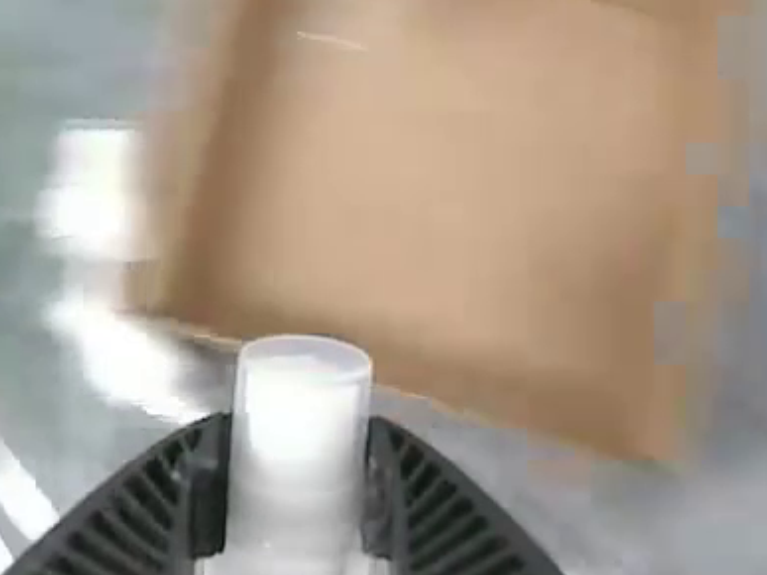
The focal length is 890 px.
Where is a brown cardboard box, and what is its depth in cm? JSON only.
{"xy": [448, 137], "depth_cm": 31.8}
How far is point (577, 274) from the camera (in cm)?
31.1
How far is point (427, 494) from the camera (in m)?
0.114
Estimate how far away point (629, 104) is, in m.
0.321
